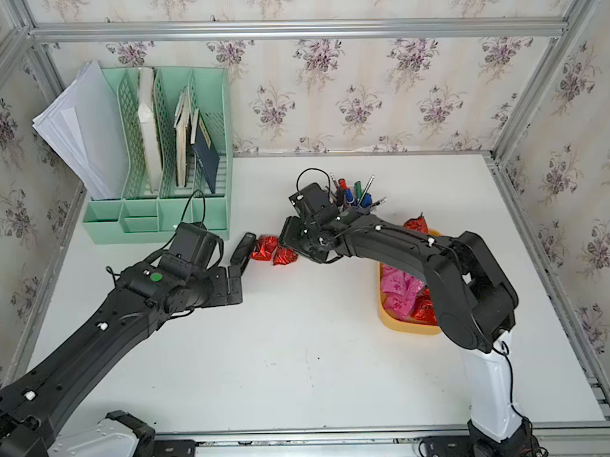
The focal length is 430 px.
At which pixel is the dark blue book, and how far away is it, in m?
(205, 152), 1.115 m
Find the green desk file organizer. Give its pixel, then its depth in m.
(175, 128), 0.999 m
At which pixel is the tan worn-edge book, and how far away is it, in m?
(181, 123), 1.000 m
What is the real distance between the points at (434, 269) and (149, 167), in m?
0.744
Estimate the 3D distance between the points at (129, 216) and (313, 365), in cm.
55.6
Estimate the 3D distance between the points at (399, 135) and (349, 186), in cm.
33.9
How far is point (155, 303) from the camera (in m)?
0.536
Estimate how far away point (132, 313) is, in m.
0.520
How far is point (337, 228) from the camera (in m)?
0.716
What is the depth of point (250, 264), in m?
1.004
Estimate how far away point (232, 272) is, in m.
0.756
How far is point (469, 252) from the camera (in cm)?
55.9
